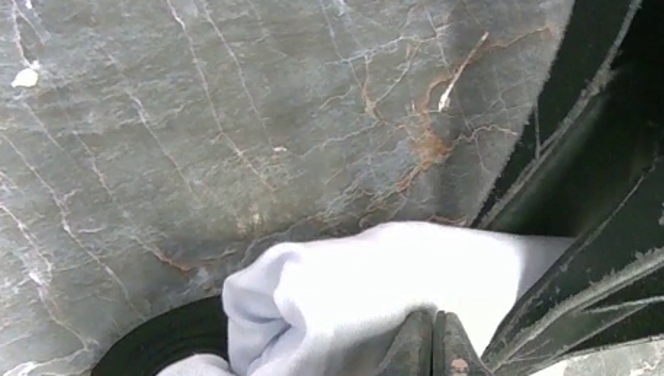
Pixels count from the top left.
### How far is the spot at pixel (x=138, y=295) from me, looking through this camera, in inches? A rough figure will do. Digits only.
6

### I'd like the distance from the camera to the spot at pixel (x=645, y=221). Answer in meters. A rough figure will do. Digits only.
0.12

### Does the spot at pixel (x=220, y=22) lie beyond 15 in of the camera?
no

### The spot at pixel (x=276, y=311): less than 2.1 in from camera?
no

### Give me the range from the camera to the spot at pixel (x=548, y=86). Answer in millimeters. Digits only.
143

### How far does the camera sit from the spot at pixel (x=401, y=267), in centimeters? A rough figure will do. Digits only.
14

